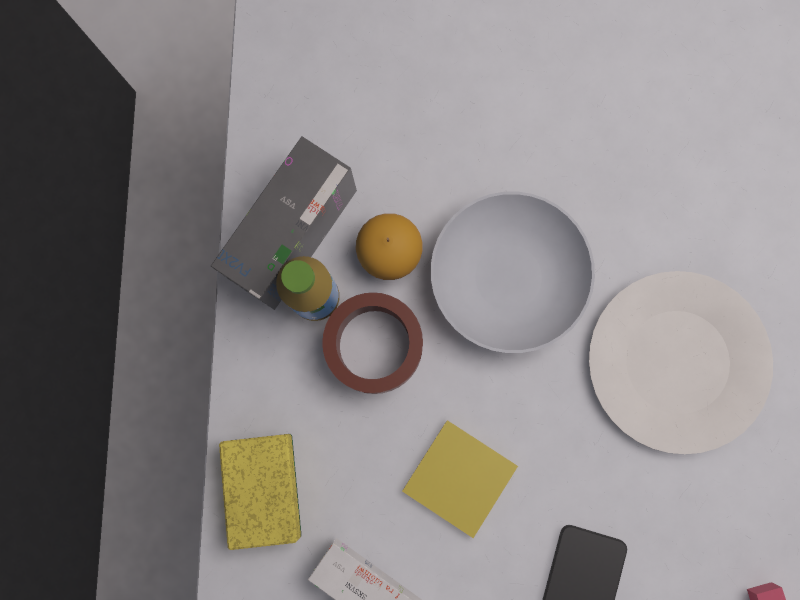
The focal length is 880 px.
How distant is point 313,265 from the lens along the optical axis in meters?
0.851

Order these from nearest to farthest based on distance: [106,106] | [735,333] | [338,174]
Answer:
[338,174]
[735,333]
[106,106]

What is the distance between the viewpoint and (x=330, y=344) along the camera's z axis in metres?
0.911

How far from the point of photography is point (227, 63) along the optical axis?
173.8 centimetres

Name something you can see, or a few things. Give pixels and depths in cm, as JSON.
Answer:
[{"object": "tile", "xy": [460, 479], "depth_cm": 92.9}, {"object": "sponge", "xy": [260, 491], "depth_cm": 90.3}]

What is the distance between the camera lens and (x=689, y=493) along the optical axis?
36.68 inches

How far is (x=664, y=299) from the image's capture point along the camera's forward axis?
37.37 inches

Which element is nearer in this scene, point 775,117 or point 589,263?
point 589,263

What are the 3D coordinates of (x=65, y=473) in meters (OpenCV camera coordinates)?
(-0.550, 0.286, 1.449)

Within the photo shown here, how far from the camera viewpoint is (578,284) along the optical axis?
935mm

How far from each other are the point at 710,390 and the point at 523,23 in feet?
1.501

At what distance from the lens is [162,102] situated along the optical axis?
173.0cm

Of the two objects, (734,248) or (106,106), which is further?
(106,106)

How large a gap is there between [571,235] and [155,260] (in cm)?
99.6

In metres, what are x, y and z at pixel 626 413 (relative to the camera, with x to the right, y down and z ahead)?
(0.240, 0.120, 0.932)

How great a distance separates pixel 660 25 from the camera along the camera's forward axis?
0.999m

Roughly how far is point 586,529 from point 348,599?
258 millimetres

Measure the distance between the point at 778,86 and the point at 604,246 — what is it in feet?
0.885
